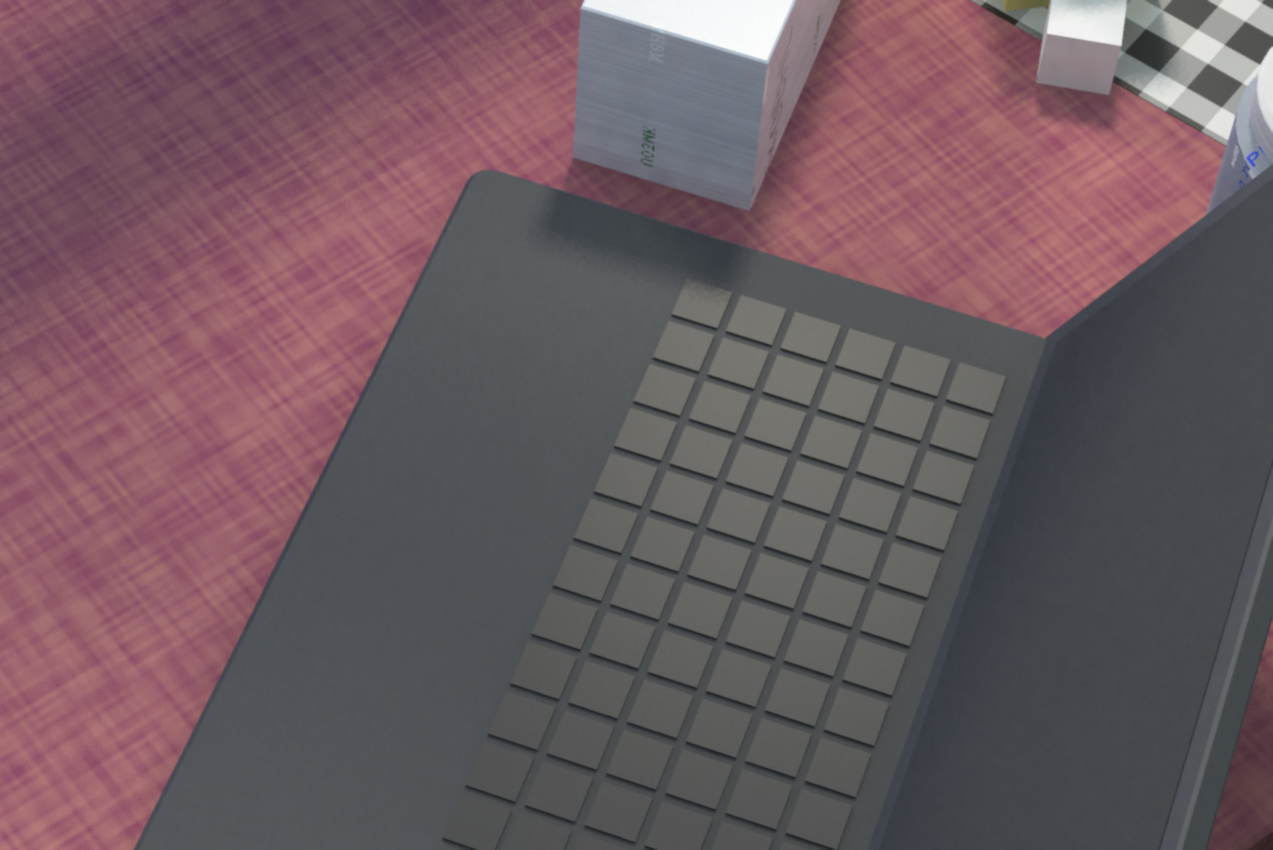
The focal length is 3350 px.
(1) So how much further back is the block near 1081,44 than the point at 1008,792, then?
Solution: 24.9 cm.
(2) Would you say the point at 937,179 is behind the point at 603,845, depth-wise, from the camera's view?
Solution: Yes.
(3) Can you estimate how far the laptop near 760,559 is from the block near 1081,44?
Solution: 24.2 cm.
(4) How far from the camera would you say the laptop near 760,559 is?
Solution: 105.6 cm.
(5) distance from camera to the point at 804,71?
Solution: 117.7 cm.
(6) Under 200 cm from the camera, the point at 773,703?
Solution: Yes.
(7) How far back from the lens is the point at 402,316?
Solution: 110.7 cm.
